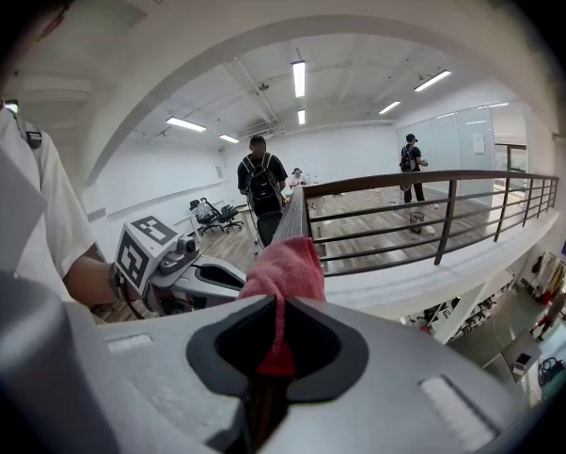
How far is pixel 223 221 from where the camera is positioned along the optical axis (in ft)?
11.492

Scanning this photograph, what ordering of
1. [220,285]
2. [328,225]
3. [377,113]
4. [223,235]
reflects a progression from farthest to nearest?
1. [377,113]
2. [223,235]
3. [328,225]
4. [220,285]

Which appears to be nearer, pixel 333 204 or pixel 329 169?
pixel 333 204

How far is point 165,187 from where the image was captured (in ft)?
10.228

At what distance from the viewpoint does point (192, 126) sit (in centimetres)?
245.9

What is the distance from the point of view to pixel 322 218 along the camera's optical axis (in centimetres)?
92.7

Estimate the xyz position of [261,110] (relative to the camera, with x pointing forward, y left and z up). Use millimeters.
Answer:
(3643, 632, 3556)

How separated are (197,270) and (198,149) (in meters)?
5.874

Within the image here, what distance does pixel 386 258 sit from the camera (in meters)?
1.446

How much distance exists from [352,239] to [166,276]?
2.129m

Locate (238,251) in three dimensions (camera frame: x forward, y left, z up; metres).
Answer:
(2.421, 0.783, -0.422)

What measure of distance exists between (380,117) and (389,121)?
1.439 feet

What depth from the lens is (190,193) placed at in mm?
4016

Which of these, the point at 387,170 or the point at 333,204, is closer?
the point at 333,204

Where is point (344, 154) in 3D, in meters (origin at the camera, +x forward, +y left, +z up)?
(5.082, -2.443, 2.849)

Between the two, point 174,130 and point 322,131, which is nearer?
point 174,130

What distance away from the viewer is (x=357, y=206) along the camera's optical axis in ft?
10.225

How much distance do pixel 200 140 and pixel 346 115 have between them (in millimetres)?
5473

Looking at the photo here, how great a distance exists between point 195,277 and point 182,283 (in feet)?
0.060

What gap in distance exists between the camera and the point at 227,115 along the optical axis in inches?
135.66

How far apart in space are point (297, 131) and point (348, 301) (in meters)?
5.851

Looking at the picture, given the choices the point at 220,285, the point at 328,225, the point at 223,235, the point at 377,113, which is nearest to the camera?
the point at 220,285

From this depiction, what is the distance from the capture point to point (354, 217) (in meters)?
2.657
